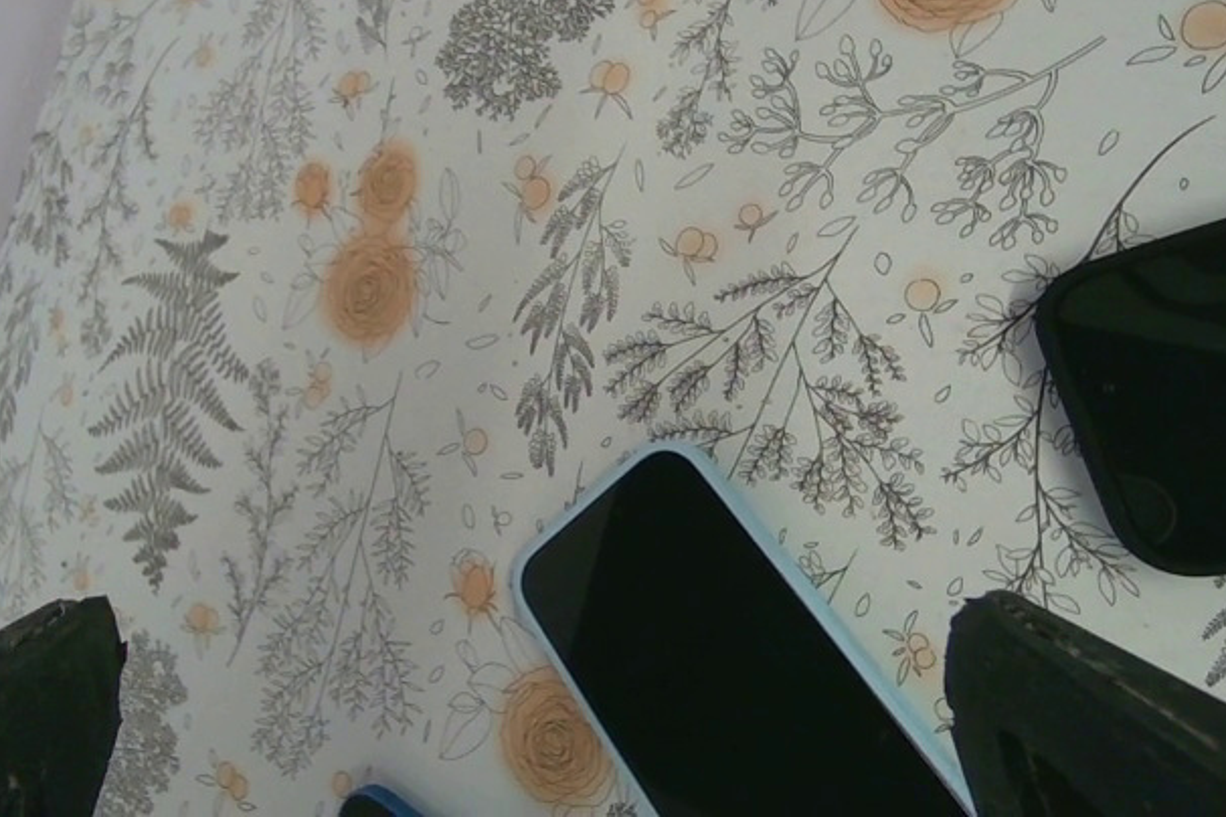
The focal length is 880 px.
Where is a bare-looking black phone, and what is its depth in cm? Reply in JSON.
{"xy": [1204, 330], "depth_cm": 20.0}
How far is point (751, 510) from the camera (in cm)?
25.3
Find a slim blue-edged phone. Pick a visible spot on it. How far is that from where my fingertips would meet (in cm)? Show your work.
Where the fingertips would meet: pixel (530, 646), depth ~ 9.5 cm
Slim blue-edged phone: pixel (745, 706), depth ~ 23.5 cm
Forward = object depth - fingertip depth = 23.5 - 9.5 = 14.0 cm
Right of the fingertips ~ 6.1 cm
Down from the fingertips ~ 6.7 cm
Distance = sqrt(forward**2 + right**2 + down**2) = sqrt(14.0**2 + 6.1**2 + 6.7**2) = 16.7 cm
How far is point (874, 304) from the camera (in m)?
0.246
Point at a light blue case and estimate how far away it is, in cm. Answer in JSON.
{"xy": [923, 737], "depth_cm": 21.4}
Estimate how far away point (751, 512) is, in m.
0.245
